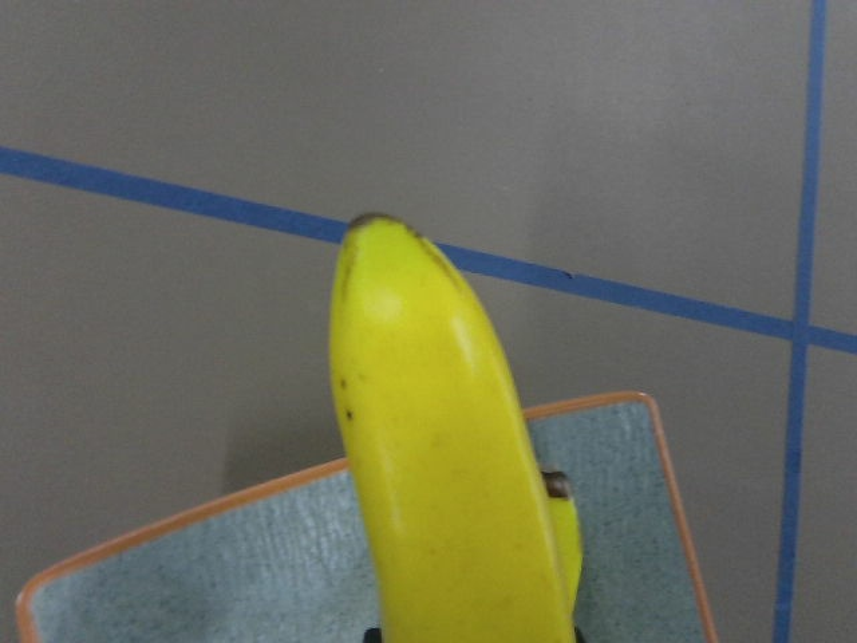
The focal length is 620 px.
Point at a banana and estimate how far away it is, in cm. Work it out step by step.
Pixel: (442, 461)
Edges: (347, 454), (523, 417)
Span in the image = sqrt((523 - 347)^2 + (454 - 417)^2) = 180 px
Physical span ≈ 4.0 cm
Depth = focal length * physical span / span in the image = 620 * 4.0 / 180 = 13.8 cm
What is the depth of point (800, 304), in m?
0.315
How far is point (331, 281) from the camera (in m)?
0.256
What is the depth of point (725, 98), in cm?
31.3
